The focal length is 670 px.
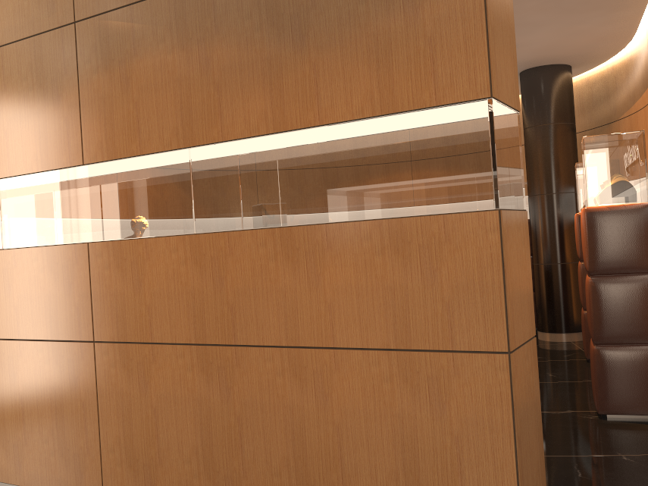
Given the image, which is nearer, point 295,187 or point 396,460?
point 396,460

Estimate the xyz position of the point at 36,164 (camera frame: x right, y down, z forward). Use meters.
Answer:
(-1.58, -0.43, 3.67)

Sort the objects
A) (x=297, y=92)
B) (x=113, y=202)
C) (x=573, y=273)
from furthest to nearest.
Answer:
(x=573, y=273) → (x=113, y=202) → (x=297, y=92)

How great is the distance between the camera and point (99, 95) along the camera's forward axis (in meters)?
3.41

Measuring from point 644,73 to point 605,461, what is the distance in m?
4.77

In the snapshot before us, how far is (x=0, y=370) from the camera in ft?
12.7

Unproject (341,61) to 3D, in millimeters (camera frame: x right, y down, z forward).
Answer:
(71, -736, 2710)

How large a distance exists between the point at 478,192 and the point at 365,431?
1053mm

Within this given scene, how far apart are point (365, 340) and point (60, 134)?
2.04 metres

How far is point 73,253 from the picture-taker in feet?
11.6

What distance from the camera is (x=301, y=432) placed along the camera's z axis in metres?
2.87

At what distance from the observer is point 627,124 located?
7.80 metres

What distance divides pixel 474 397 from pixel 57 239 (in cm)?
236

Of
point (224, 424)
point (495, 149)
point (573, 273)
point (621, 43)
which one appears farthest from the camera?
point (573, 273)

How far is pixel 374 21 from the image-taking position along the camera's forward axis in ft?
8.63

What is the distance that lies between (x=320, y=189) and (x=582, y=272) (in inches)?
186

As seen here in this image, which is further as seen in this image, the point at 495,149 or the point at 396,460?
the point at 396,460

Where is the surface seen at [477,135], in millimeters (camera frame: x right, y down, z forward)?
(558, -393, 2448)

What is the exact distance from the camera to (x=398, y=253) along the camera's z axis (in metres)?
2.61

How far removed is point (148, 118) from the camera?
128 inches

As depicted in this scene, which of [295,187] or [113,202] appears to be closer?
[295,187]

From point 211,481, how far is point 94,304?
3.57 feet

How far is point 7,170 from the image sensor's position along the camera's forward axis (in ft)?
12.4
